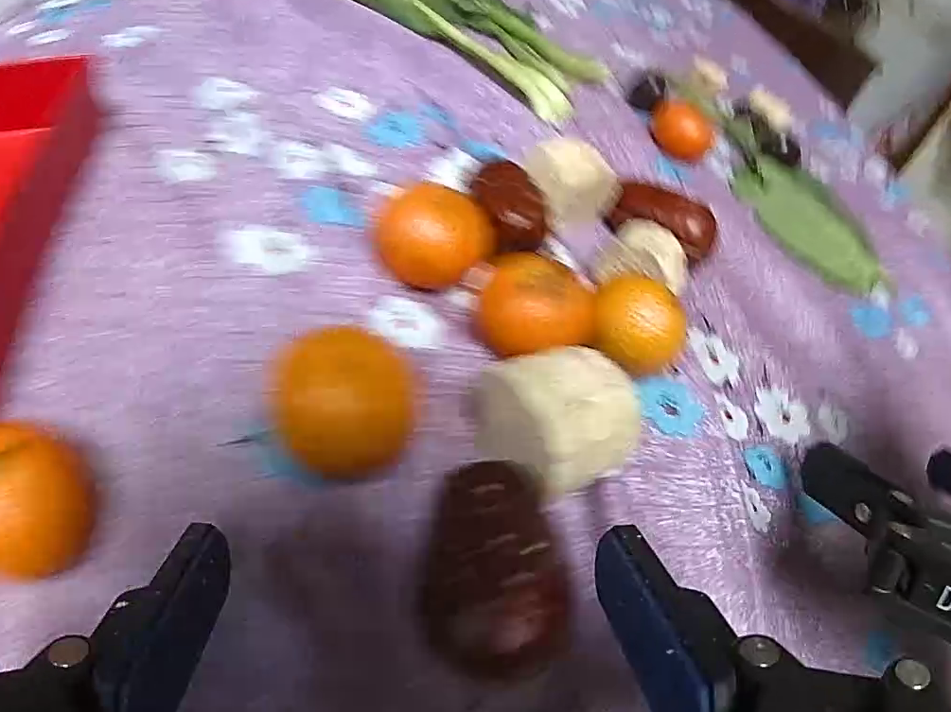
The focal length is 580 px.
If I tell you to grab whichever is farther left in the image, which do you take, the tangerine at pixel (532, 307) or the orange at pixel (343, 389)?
The orange

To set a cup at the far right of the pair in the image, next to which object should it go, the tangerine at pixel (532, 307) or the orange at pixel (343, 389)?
The tangerine

